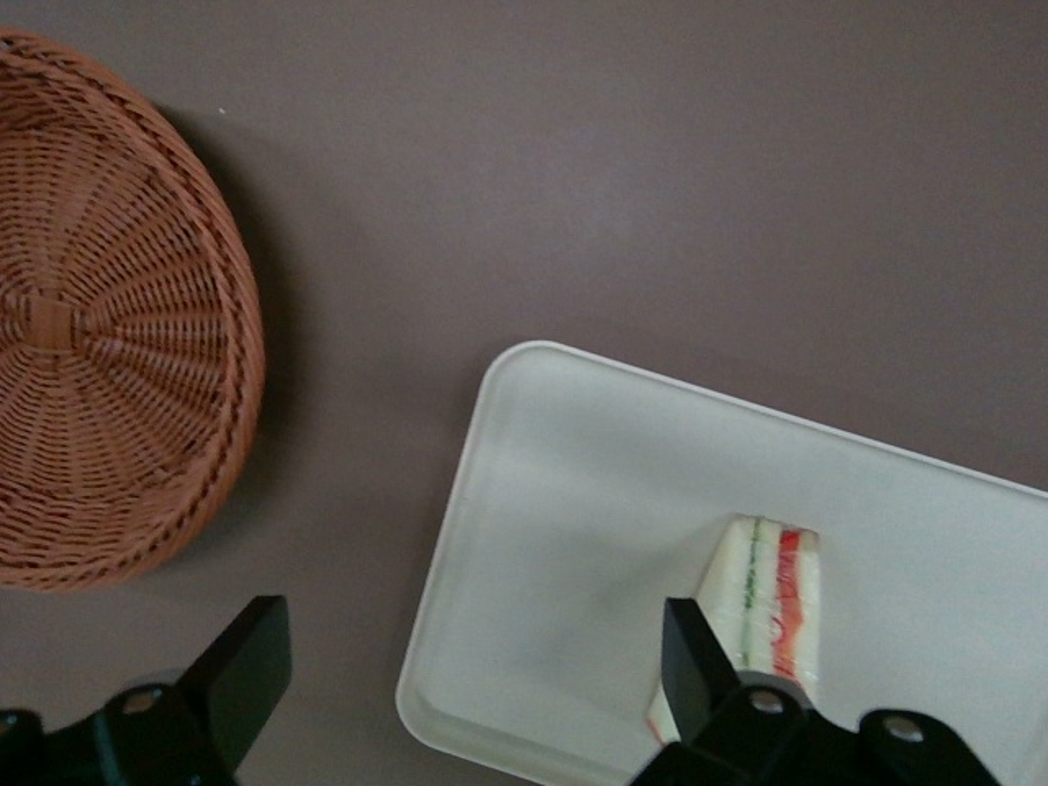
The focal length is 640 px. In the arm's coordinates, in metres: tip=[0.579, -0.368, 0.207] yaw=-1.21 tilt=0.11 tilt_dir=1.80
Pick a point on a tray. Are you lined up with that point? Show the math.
Tray: pixel (606, 470)
Spot straight below the gripper: (544, 439)
Gap right in the image ≈ 0.035 m
Gap up in the image ≈ -0.018 m
Image right, in the arm's axes = (cos(yaw), sin(yaw)) = (cos(-1.21), sin(-1.21)) = (0.353, -0.936)
Image up, in the arm's axes = (-sin(yaw), cos(yaw)) = (0.936, 0.353)
Move = gap right × image right + gap up × image up = 0.035 × (0.353, -0.936) + (-0.018) × (0.936, 0.353) = (-0.004, -0.039) m
New position = tip + move = (0.579, -0.368) + (-0.004, -0.039) = (0.575, -0.407) m
Distance to move = √((-0.004)² + (-0.039)²) = 0.039 m
Lined up (within 0.02 m)? 0.039 ≥ 0.02, so no
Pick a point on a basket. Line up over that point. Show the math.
Basket: pixel (133, 361)
Spot straight below the gripper: (544, 439)
Gap right in the image ≈ -0.240 m
Gap up in the image ≈ 0.046 m
Image right, in the arm's axes = (cos(yaw), sin(yaw)) = (cos(-1.21), sin(-1.21)) = (0.353, -0.936)
Image up, in the arm's axes = (-sin(yaw), cos(yaw)) = (0.936, 0.353)
Move = gap right × image right + gap up × image up = -0.240 × (0.353, -0.936) + 0.046 × (0.936, 0.353) = (-0.042, 0.241) m
New position = tip + move = (0.579, -0.368) + (-0.042, 0.241) = (0.537, -0.127) m
Distance to move = √((-0.042)² + 0.241²) = 0.245 m
Lined up to begin with (within 0.02 m)? 0.245 ≥ 0.02, so no
